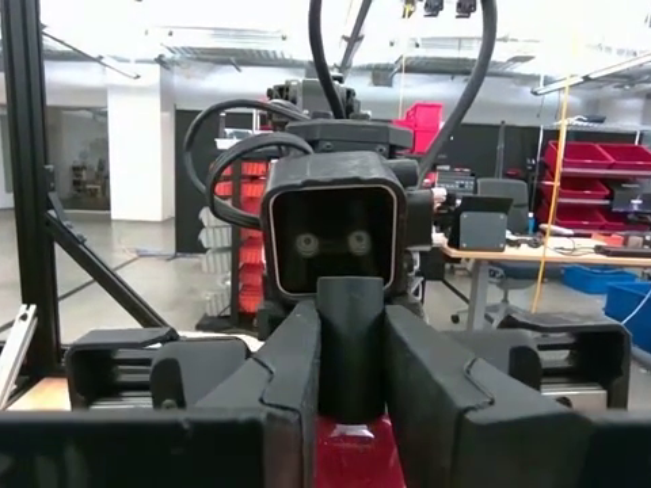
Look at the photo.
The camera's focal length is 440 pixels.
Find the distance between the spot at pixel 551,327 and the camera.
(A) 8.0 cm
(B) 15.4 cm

(B) 15.4 cm

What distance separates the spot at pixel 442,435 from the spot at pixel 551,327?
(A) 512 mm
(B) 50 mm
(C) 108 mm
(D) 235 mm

(C) 108 mm

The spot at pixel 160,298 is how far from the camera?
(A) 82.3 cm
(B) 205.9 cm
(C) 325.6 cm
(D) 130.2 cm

(C) 325.6 cm

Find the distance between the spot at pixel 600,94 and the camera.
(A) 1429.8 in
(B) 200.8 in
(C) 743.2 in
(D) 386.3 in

(B) 200.8 in

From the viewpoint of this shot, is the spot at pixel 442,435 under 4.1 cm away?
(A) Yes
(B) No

(B) No

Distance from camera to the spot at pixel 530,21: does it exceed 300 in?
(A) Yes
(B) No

(B) No

